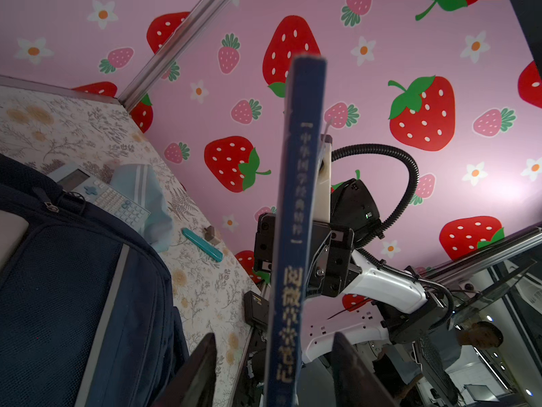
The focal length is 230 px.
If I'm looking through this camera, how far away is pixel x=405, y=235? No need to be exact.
I'd say 29 in.
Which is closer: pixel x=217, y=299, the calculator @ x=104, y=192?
The nearer one is the calculator @ x=104, y=192.
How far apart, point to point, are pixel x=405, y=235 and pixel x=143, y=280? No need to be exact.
That's roughly 29 in.
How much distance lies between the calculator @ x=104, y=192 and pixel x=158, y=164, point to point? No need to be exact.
Around 10 in, point to point.
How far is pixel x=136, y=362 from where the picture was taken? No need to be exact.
About 11 in.
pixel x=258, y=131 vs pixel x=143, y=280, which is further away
The more distant is pixel x=258, y=131.
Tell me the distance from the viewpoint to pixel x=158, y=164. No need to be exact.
Roughly 27 in from the viewpoint.
